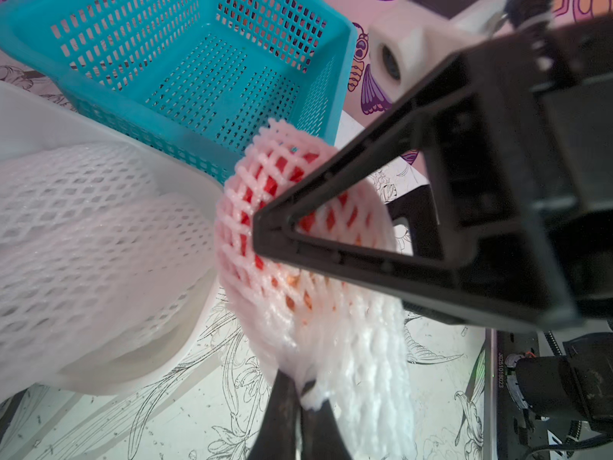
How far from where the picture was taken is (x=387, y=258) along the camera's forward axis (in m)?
0.067

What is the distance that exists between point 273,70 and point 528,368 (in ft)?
1.795

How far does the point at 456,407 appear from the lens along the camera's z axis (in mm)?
312

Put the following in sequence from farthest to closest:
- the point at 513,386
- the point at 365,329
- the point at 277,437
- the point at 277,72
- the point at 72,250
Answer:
1. the point at 277,72
2. the point at 513,386
3. the point at 72,250
4. the point at 365,329
5. the point at 277,437

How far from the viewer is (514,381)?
34.3cm

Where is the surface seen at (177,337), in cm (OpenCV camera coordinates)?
(-9.2, 7.1, 18.1)

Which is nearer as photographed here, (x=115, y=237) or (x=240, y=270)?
(x=240, y=270)

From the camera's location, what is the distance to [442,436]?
0.290 m

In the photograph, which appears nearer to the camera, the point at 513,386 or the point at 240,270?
the point at 240,270

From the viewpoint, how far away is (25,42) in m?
0.174

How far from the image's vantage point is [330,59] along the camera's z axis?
40.6cm

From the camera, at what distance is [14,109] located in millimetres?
197

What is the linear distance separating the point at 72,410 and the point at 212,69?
0.397m

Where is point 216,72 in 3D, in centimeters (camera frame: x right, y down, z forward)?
(-13.5, -22.0, 37.8)

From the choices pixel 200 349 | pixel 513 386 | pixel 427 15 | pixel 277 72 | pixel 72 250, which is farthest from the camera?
pixel 277 72

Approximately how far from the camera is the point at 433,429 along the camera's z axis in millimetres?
288

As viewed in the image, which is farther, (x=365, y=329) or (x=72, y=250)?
(x=72, y=250)

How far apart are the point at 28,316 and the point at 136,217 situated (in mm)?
75

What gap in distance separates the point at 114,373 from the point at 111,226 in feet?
0.280

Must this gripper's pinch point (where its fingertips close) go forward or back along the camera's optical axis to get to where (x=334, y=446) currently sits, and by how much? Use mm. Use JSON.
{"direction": "back", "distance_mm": 37}

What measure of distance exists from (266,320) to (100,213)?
15.2cm

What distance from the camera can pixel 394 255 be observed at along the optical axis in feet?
0.217

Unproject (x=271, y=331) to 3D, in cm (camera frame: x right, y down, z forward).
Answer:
(-1.2, 3.3, 8.9)

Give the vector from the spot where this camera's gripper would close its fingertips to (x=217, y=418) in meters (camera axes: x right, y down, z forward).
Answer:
(-0.071, 0.096, 0.116)

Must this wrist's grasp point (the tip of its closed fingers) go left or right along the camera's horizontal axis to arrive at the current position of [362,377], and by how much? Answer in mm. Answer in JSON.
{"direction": "right", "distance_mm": 21}

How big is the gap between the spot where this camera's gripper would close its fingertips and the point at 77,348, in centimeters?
12.0

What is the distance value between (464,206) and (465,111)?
0.074 feet
